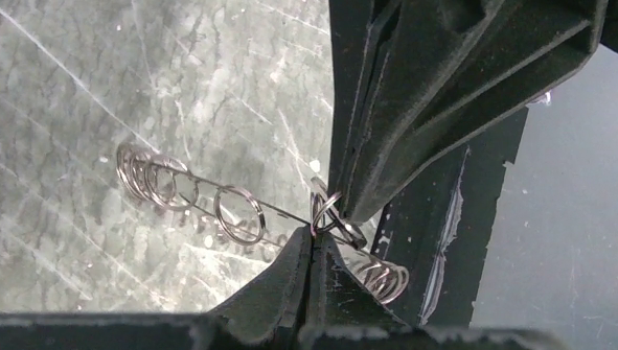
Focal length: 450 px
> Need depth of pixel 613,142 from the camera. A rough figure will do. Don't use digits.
five hundred ten millimetres
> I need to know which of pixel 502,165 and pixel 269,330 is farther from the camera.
pixel 502,165
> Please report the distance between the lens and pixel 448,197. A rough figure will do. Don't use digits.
four hundred twenty-one millimetres
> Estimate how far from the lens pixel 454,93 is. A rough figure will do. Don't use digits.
one hundred seven millimetres
